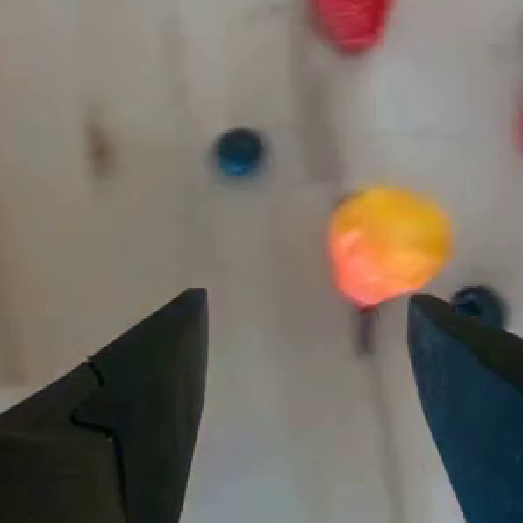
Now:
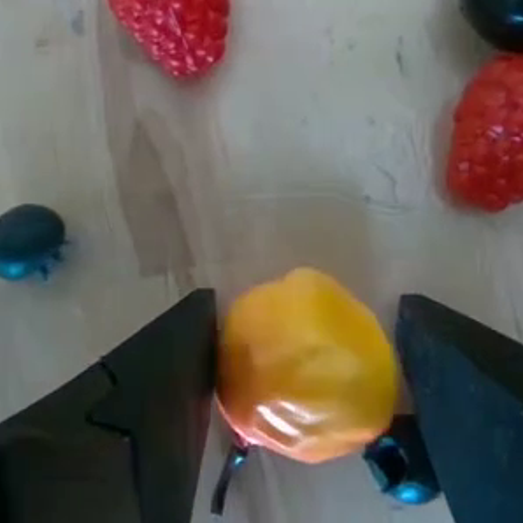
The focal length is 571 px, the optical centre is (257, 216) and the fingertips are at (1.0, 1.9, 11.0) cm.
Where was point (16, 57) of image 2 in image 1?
[235, 27]
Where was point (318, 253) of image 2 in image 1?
[429, 175]
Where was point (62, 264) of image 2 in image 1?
[259, 167]
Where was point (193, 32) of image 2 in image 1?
[371, 22]
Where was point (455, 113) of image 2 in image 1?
out of view
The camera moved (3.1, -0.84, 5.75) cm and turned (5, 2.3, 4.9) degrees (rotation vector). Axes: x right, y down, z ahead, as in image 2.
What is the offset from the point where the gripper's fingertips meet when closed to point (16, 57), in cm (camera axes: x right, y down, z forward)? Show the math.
Match in image 1: (235, 27)
Lens distortion: small
Corrected for the turn = (235, 27) rotated by (-5, -2.3, -4.9) degrees = (199, 84)
Parallax in x = 199 - 16 = 183 px
Pixels from centre = 199 - 257 = -58 px
Depth = (focal length × move right - pixels from centre × move ahead) / parallax = (571 × 3.1 - (-58) × 5.75) / 183 = (1770.1 - (-333.5)) / 183 = 2103.6 / 183 = 11.5 cm
Right of the camera = (x - centre x) × depth / focal length = (16 - 257) × 11.5 / 571 = -4.9 cm
Down from the camera = (y - centre y) × depth / focal length = (57 - 216) × 11.5 / 571 = -3.2 cm
Offset = (right, down, depth) - fingertips = (-4.9, -3.2, 11.5) - (1.0, 1.9, 11.0) = (-5.9, -5.1, 0.5) cm
Would closing now pinch that exact spot? no
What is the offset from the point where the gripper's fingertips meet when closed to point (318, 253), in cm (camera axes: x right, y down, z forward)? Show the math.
Match in image 1: (429, 175)
Lens distortion: small
Corrected for the turn = (429, 175) rotated by (-5, -2.3, -4.9) degrees = (402, 212)
Parallax in x = 402 - 318 = 84 px
Pixels from centre = 402 - 257 = 145 px
Depth = (focal length × move right - pixels from centre × move ahead) / parallax = (571 × 3.1 - 145 × 5.75) / 84 = (1770.1 - 833.75) / 84 = 936.35 / 84 = 11.1 cm
Right of the camera = (x - centre x) × depth / focal length = (318 - 257) × 11.1 / 571 = 1.2 cm
Down from the camera = (y - centre y) × depth / focal length = (253 - 216) × 11.1 / 571 = 0.7 cm
Offset = (right, down, depth) - fingertips = (1.2, 0.7, 11.1) - (1.0, 1.9, 11.0) = (0.2, -1.2, 0.1) cm
Would closing now pinch that exact spot? maybe
